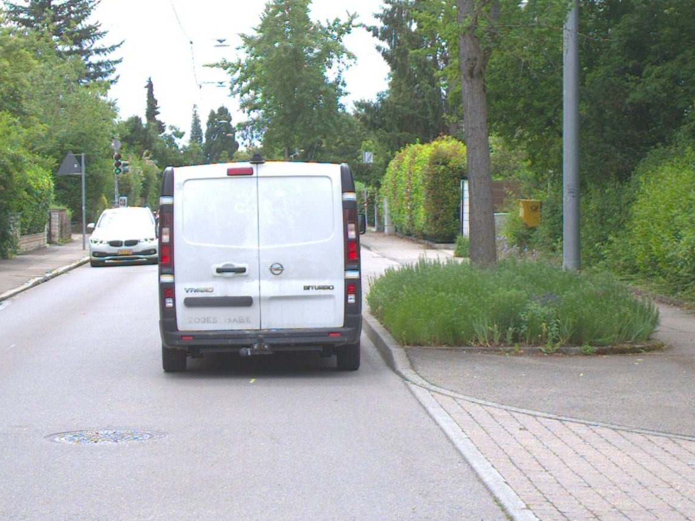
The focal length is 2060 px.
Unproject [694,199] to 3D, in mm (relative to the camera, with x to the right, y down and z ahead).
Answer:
(4873, -851, 29173)

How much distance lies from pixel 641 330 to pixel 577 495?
8.82 m

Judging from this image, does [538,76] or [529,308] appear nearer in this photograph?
[529,308]

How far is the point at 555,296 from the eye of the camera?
2119 cm

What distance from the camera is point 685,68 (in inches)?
1472

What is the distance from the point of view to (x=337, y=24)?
77555 mm

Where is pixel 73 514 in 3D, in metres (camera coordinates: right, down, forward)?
(-1.40, 1.29, 10.50)

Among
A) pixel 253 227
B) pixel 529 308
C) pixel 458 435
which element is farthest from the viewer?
pixel 529 308

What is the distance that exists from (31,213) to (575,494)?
41.8m

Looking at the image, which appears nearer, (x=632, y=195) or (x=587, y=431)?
(x=587, y=431)

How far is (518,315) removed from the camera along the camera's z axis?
19.9m

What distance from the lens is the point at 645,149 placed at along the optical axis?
37.7 metres

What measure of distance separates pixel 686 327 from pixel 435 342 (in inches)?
235

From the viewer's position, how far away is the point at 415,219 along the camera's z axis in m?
71.6

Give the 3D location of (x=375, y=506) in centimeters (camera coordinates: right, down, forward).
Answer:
(15, 131, 1103)

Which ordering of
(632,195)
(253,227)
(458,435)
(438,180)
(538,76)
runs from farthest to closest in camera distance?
(438,180) → (538,76) → (632,195) → (253,227) → (458,435)

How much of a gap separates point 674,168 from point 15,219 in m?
21.2

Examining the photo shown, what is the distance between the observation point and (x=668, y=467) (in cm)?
1304

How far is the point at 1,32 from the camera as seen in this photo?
239 ft

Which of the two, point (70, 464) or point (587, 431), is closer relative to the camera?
point (70, 464)

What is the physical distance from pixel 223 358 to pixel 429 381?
182cm

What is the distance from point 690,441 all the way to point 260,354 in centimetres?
459

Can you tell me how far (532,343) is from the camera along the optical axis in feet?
65.4
